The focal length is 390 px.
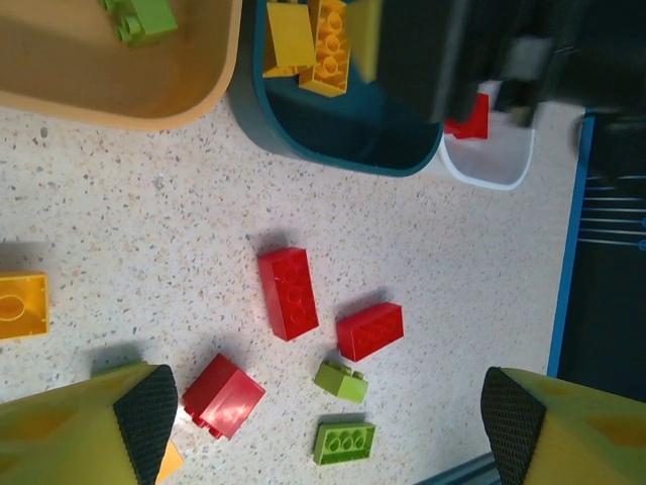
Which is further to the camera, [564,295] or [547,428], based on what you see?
[564,295]

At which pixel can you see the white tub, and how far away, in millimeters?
[495, 163], 420 millimeters

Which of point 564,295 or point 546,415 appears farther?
point 564,295

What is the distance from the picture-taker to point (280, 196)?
0.995 ft

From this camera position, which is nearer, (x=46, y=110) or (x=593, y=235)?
(x=46, y=110)

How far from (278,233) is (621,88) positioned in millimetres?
222

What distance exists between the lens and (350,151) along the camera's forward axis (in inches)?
13.12

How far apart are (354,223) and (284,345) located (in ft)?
0.398

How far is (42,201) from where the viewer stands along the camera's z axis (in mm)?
212

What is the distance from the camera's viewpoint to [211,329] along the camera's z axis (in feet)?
0.914

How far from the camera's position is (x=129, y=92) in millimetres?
229

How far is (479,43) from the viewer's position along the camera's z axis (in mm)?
157

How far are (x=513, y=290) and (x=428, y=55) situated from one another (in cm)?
47.0

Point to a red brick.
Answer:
[467, 125]

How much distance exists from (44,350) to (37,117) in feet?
0.418

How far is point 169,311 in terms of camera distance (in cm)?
25.9

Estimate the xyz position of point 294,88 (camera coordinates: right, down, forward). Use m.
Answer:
(-0.022, -0.116, 0.297)

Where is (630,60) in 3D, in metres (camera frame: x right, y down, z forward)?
(0.118, -0.070, 0.150)

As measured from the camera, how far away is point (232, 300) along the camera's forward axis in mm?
286
